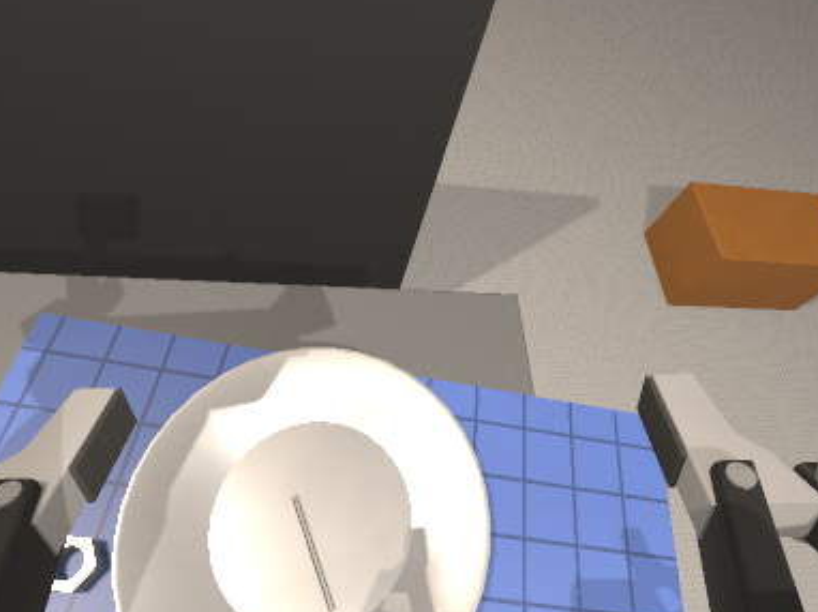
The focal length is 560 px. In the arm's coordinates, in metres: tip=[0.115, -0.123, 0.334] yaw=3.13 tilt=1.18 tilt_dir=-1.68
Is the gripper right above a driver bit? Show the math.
Driver bit: pixel (313, 553)
Spot straight below the gripper: (321, 547)
Offset right in the image ~ -0.005 m
Offset up in the image ~ -0.003 m
Image right, in the arm's axes = (cos(yaw), sin(yaw)) = (cos(3.13), sin(3.13)) = (-1.000, 0.012)
Image up, in the arm's axes = (-sin(yaw), cos(yaw)) = (-0.012, -1.000)
Move = offset right * image right + offset up * image up = -0.005 * (-1.000, 0.012) + (-0.003) * (-0.012, -1.000) = (0.005, 0.003) m
Target = tip + move = (0.115, -0.123) + (0.005, 0.003) = (0.120, -0.120) m
Distance to move = sqrt(0.005**2 + 0.003**2) = 0.006 m
Lined up (within 0.02 m)? 0.006 < 0.02, so yes
